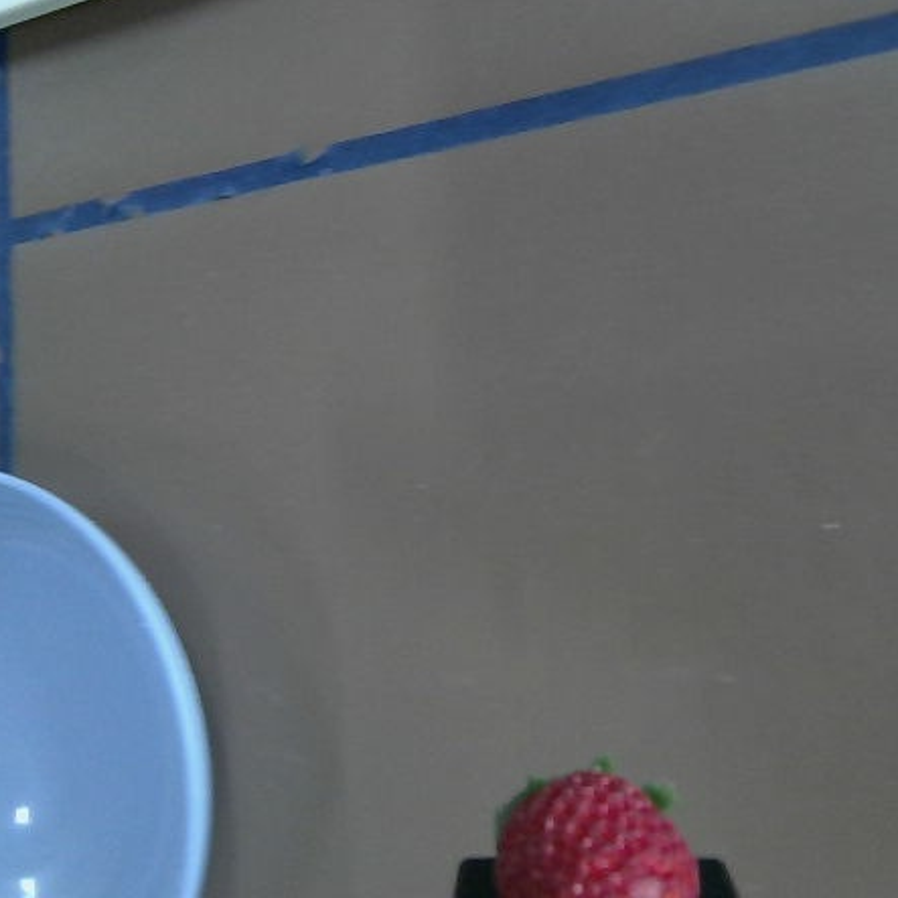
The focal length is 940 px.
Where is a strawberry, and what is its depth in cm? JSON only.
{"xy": [596, 842], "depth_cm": 12.9}
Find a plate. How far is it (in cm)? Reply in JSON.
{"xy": [5, 696], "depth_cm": 31.9}
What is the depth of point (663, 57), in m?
0.263
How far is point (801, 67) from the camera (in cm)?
24.9
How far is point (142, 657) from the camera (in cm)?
29.7
